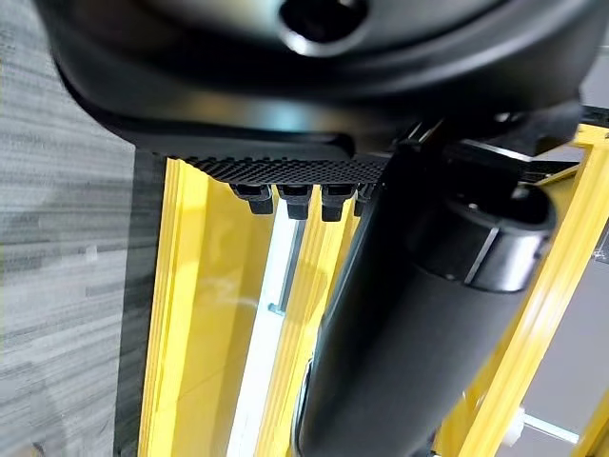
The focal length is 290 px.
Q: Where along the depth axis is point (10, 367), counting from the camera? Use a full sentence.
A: In this image, the depth of point (10, 367) is roughly 67.1 cm.
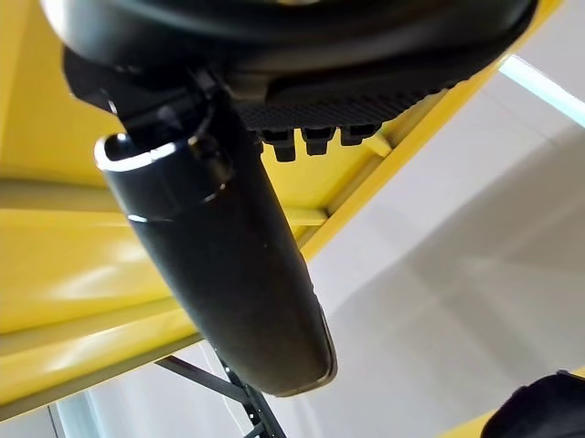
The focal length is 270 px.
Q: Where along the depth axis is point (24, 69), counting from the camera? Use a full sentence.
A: In this image, the depth of point (24, 69) is roughly 12.6 cm.
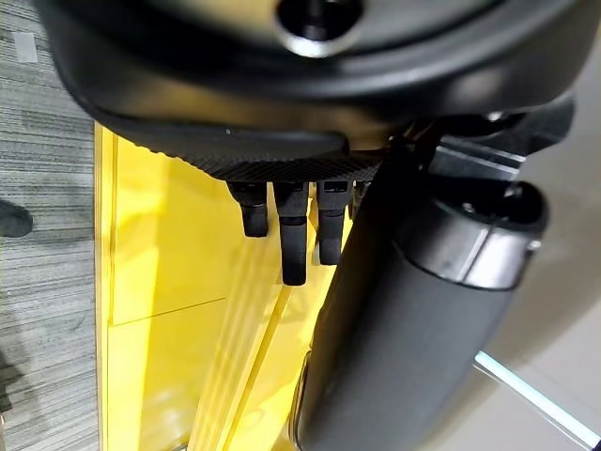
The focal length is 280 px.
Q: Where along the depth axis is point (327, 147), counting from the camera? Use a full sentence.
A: In this image, the depth of point (327, 147) is roughly 6.0 cm.
